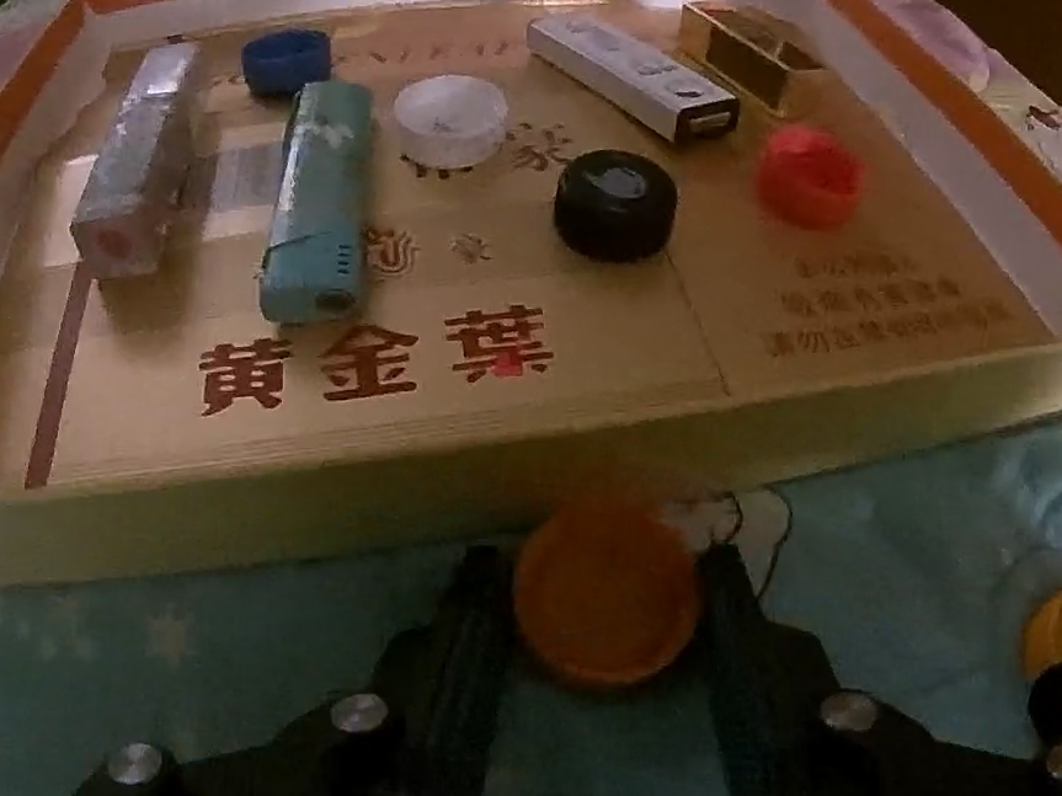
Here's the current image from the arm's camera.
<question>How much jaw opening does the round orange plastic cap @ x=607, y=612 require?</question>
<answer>That'd be about 3.1 centimeters.</answer>
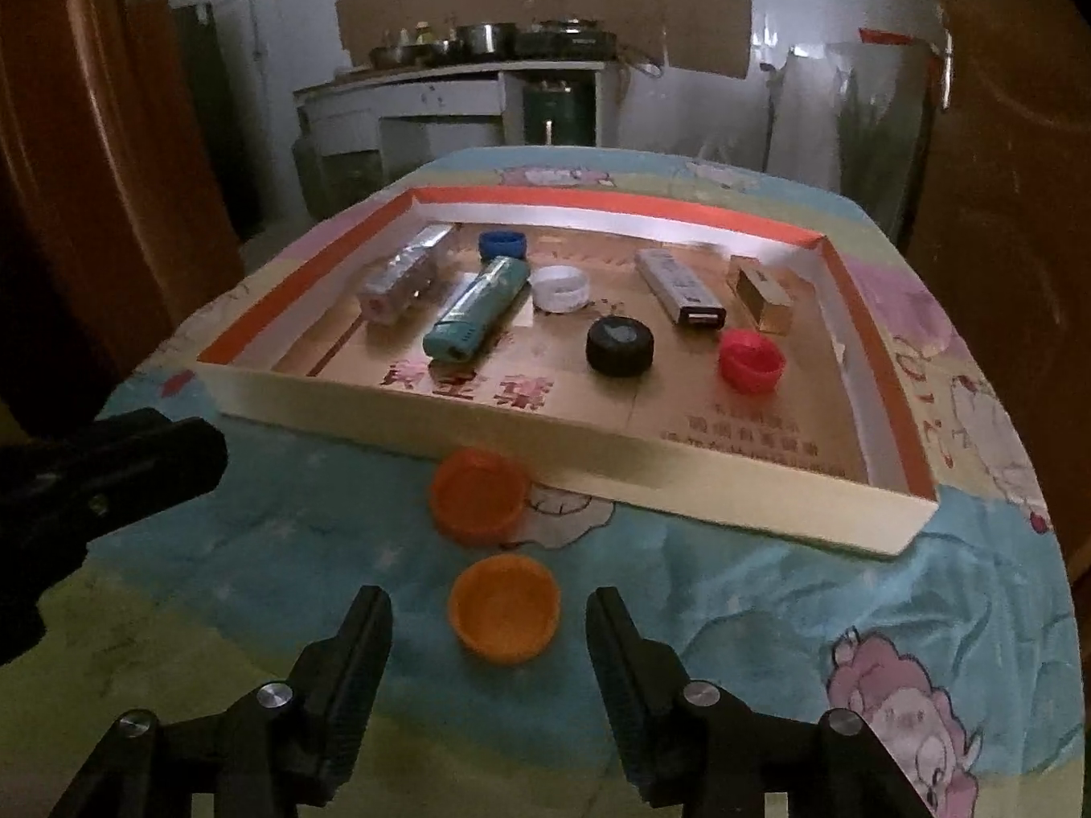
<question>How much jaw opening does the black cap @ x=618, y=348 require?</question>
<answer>That'd be about 2.9 centimeters.</answer>
